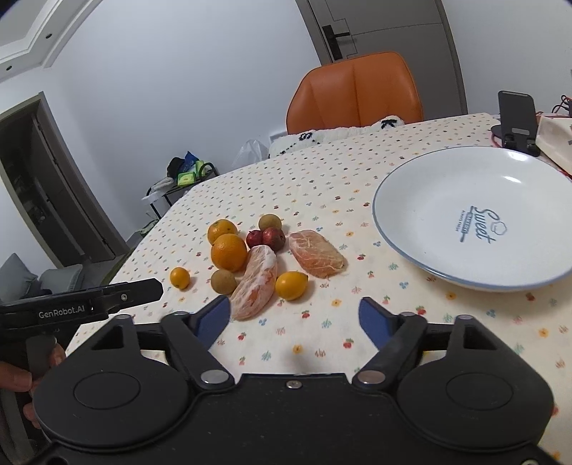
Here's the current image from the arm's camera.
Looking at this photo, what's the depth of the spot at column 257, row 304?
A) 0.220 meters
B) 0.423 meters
A)

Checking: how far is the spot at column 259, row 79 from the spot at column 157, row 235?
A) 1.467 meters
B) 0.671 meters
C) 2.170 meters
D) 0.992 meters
A)

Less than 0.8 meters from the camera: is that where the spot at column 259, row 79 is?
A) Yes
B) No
B)

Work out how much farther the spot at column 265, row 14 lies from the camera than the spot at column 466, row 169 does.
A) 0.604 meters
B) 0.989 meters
B)

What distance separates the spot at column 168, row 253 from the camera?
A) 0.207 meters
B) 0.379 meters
B)

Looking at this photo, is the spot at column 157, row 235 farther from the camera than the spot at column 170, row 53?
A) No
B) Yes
A)

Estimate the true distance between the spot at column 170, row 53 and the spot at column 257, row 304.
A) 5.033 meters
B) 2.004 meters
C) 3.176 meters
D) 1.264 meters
B)

